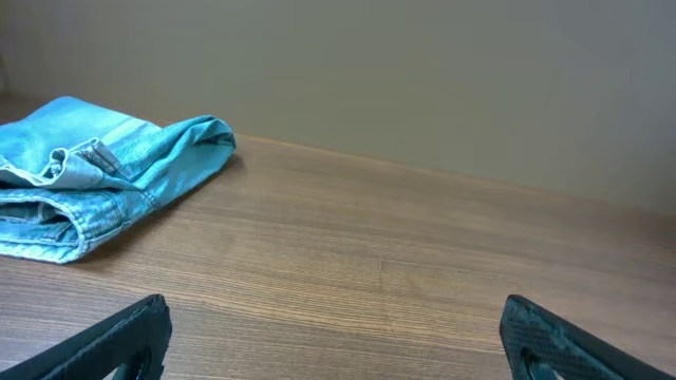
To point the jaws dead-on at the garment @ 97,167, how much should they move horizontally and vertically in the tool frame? left 21.9 cm and down 4.5 cm
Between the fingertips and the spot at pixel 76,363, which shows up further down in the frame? the spot at pixel 76,363
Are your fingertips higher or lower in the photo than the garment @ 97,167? lower
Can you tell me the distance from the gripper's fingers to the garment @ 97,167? ~31.1 cm
